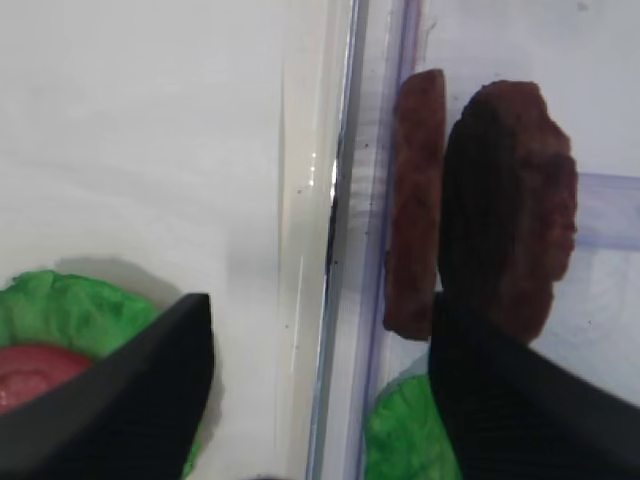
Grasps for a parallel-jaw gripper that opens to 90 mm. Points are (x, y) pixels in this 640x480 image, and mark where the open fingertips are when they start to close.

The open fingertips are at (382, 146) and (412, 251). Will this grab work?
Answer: No

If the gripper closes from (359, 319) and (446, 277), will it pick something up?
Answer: Yes

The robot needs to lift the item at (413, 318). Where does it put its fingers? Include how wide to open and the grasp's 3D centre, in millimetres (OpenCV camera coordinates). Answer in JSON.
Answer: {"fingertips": [[343, 194], [452, 204]], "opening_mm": 36, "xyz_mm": [25, -8, 162]}

